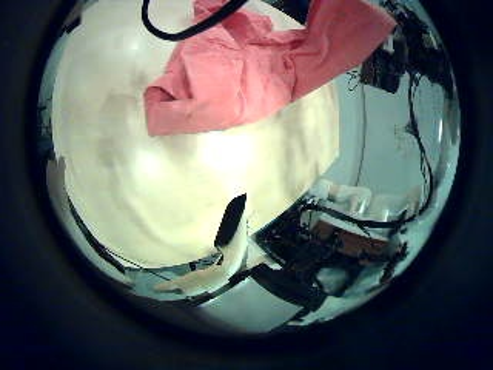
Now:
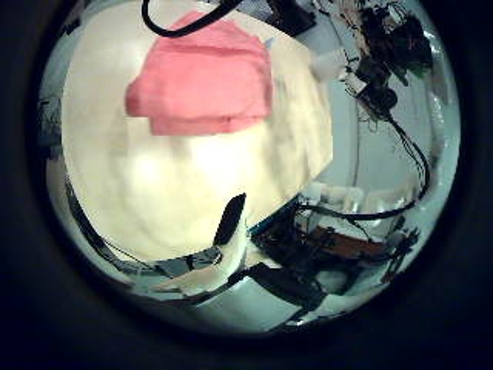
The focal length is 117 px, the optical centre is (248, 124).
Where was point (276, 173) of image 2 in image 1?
[282, 172]
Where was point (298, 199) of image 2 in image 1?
[304, 198]
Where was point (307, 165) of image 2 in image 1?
[313, 163]
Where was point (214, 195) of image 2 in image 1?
[215, 197]
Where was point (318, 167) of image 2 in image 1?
[324, 164]
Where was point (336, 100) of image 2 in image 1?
[344, 95]
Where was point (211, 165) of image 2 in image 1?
[212, 167]
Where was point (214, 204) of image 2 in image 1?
[215, 207]
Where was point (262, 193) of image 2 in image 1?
[267, 194]
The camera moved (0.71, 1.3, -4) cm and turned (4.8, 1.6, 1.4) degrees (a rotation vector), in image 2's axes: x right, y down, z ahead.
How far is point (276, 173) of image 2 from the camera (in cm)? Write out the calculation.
Same point in image 1: (282, 172)
Lens distortion: small
With the camera's turn undone = (282, 172) rotated by (-4.8, -1.6, -1.4) degrees = (281, 183)
Parallax in y = 183 - 173 = 10 px
Pixels from centre = 183 - 124 = 59 px
Depth = (focal length * move down - pixels from centre * move ahead) / parallax = (117 * 1.3 - 59 * (-4)) / 10 = (152.1 - (-236)) / 10 = 388.1 / 10 = 38.8 cm
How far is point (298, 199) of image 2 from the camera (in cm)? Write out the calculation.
Same point in image 1: (304, 198)
Lens distortion: too large to triangulate
Estimated depth ≈ 52.5 cm
